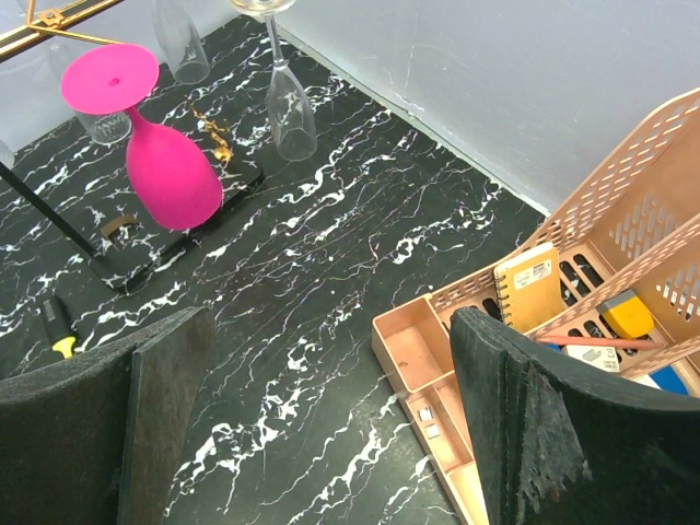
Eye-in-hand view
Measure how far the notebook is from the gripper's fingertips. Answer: 15.6 inches
